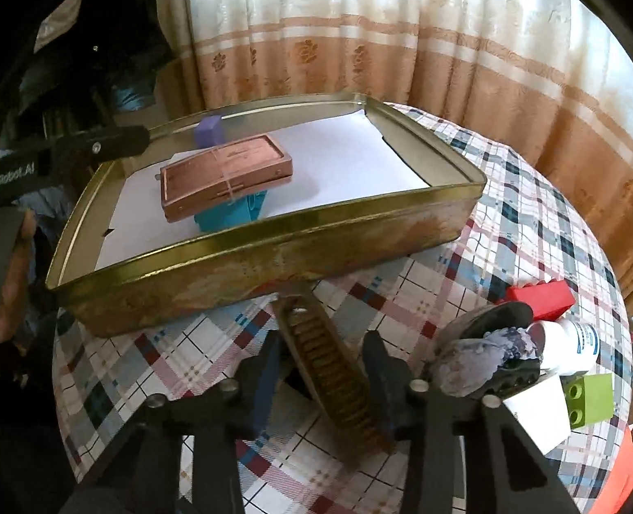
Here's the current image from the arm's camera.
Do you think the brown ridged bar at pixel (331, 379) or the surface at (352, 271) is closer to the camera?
the brown ridged bar at pixel (331, 379)

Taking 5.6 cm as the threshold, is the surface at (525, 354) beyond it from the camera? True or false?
true

